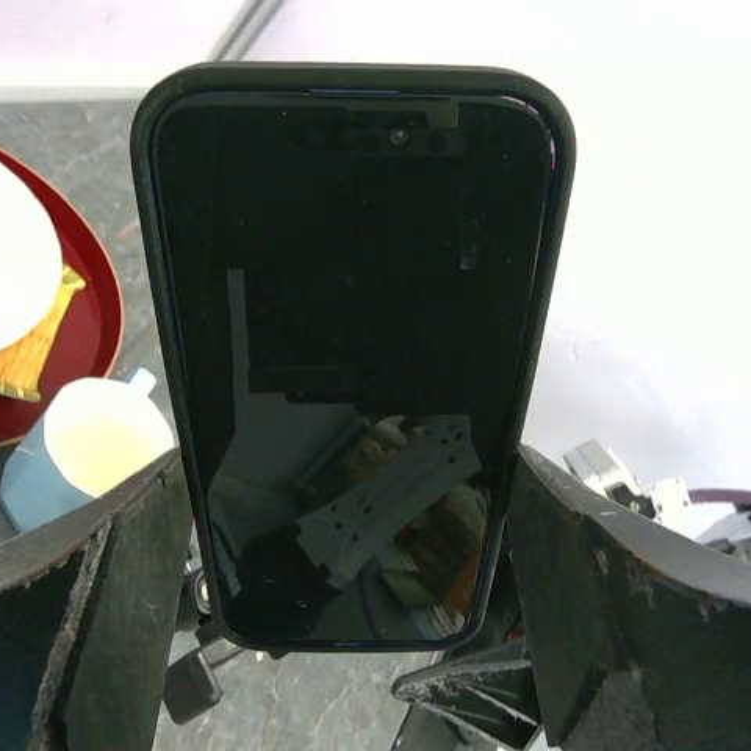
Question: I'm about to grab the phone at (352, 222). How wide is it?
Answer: 2.9 inches

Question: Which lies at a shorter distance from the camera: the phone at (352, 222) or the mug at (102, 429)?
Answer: the phone

